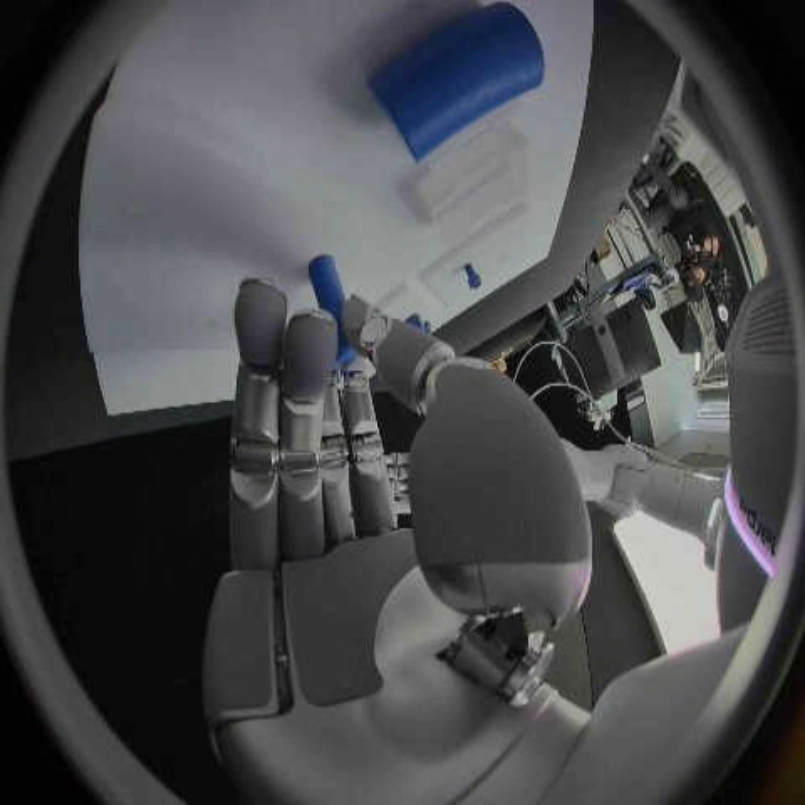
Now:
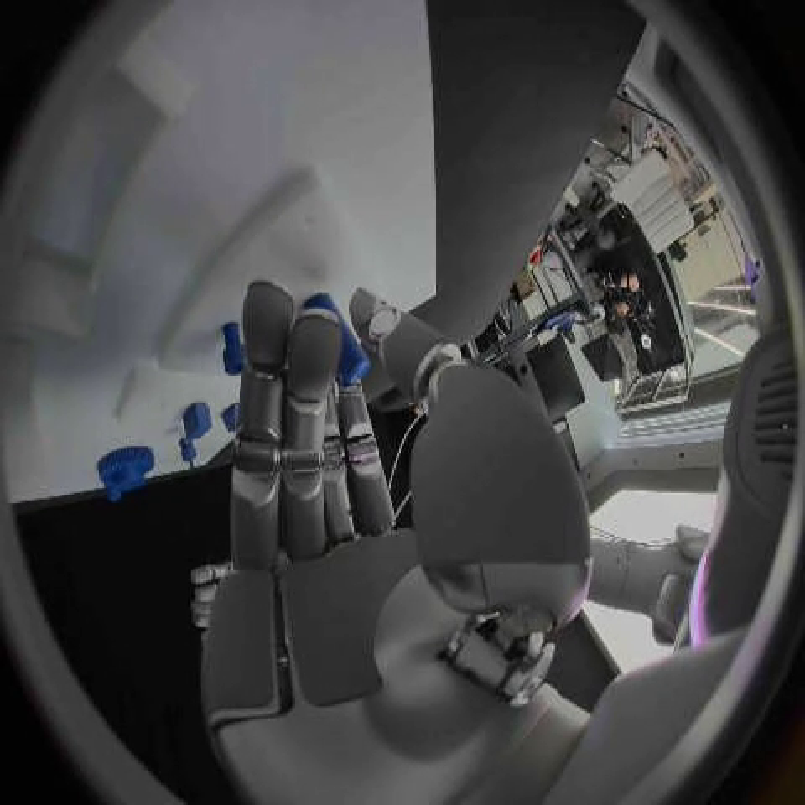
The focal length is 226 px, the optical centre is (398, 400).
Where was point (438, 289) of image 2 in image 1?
[550, 252]
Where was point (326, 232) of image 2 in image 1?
[519, 225]
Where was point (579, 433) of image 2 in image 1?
[656, 405]
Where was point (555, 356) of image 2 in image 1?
[634, 320]
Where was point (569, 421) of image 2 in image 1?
[645, 388]
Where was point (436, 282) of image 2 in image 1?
[551, 246]
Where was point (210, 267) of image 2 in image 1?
[477, 234]
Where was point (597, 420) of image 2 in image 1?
[675, 395]
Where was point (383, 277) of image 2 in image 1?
[527, 247]
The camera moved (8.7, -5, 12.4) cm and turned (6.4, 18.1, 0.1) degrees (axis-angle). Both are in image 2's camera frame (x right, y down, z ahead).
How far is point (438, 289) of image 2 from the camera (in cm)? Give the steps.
In image 1: (550, 252)
Lens distortion: too large to triangulate
Depth ≈ 21.9 cm
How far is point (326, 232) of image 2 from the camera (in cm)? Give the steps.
In image 1: (519, 225)
Lens distortion: too large to triangulate
Depth ≈ 9.0 cm
